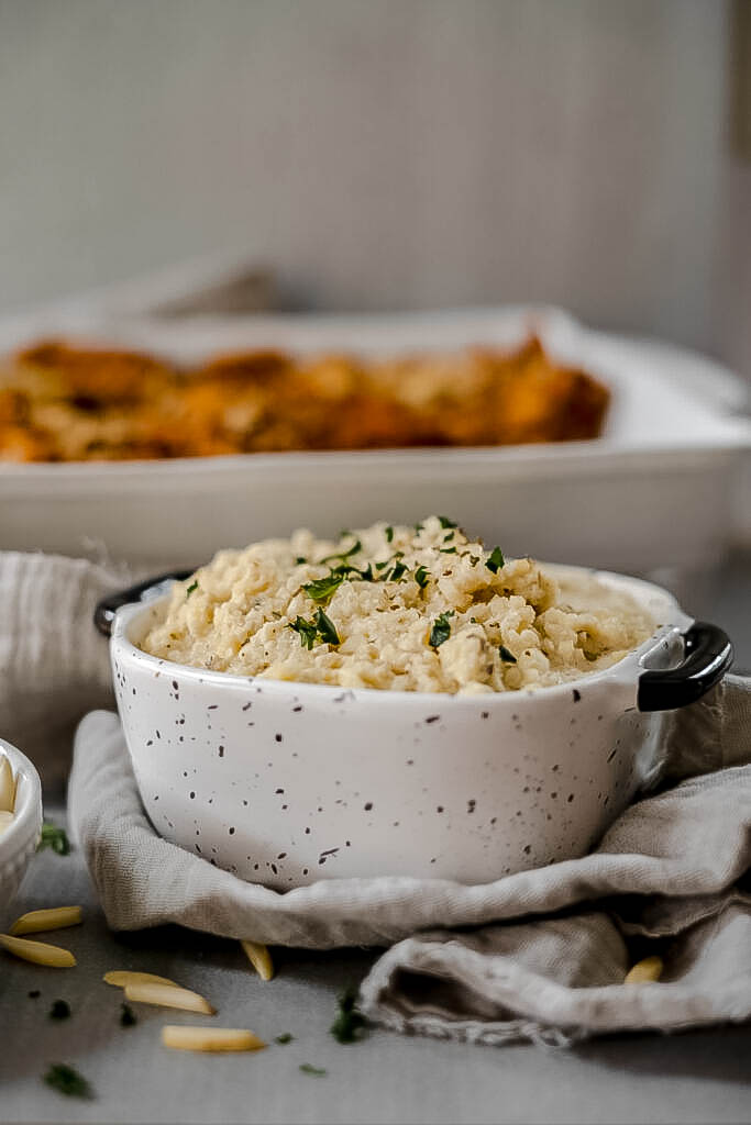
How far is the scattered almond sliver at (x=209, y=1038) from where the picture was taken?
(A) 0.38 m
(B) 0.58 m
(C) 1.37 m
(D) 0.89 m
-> A
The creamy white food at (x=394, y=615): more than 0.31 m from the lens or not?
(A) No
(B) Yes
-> B
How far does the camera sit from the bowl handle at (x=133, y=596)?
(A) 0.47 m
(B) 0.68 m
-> A
